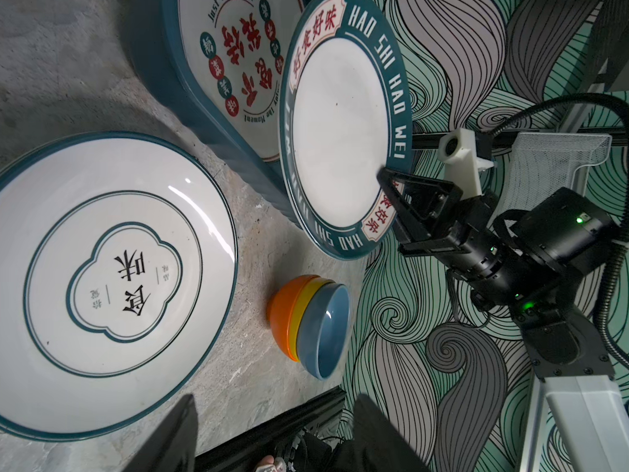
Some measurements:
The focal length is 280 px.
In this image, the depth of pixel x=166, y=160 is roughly 7.8in.
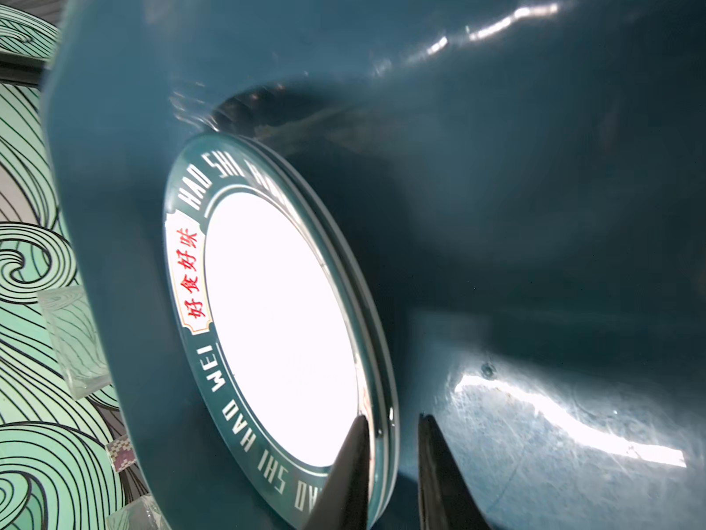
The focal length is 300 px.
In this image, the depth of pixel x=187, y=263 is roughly 8.5in.
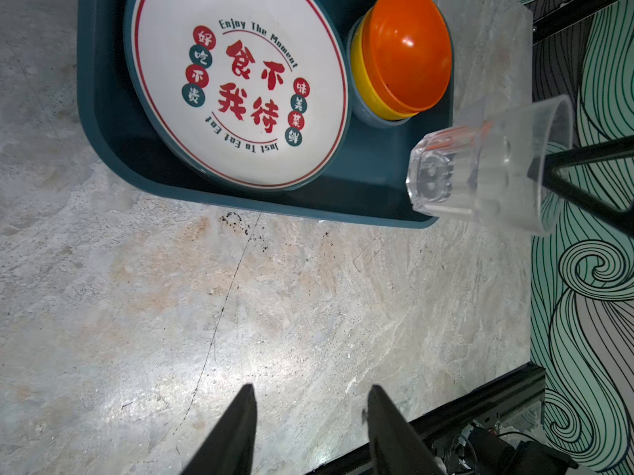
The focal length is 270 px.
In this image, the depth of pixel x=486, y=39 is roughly 19.8in.
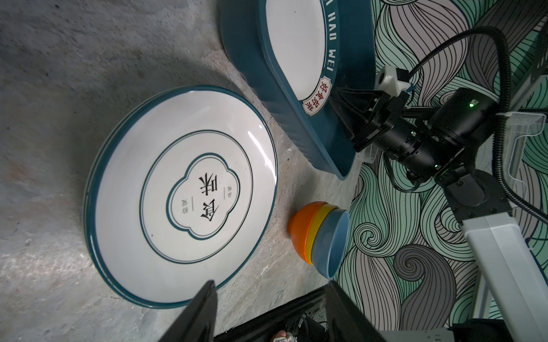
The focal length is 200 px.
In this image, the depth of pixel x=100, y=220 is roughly 4.9in.
